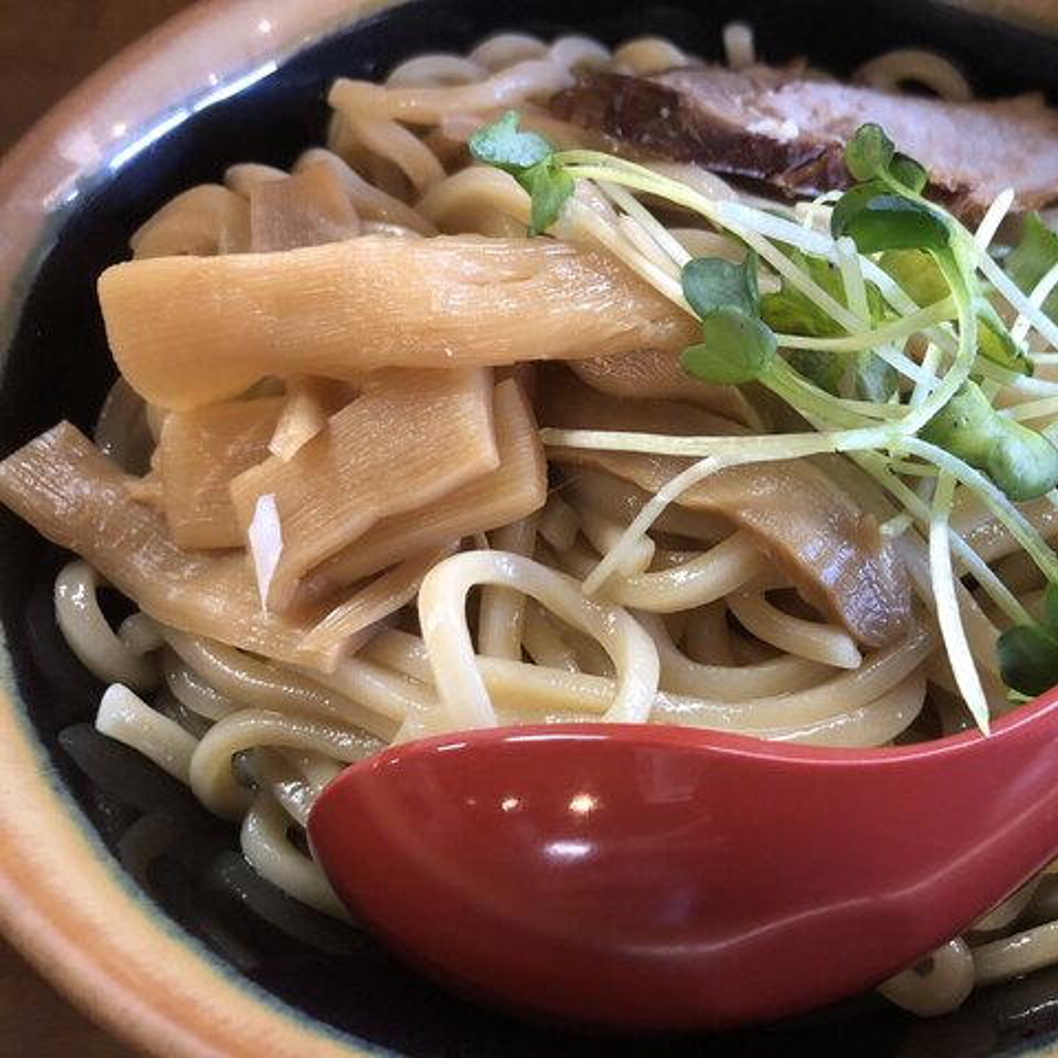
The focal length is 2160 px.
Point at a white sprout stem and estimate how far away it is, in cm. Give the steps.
Location: (693, 444)
Endpoints: (541, 439), (836, 448)
Size in pixels = sqrt((836 - 541)^2 + (448 - 439)^2) = 295 px
Physical size: about 3.4 cm
Depth = focal length * physical size / size in pixels = 2160 * 3.4 / 295 = 24.9 cm
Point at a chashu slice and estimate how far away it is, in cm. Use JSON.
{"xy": [821, 128], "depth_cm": 29.5}
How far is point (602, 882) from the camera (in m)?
0.23
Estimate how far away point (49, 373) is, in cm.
27.5
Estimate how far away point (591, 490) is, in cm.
26.0
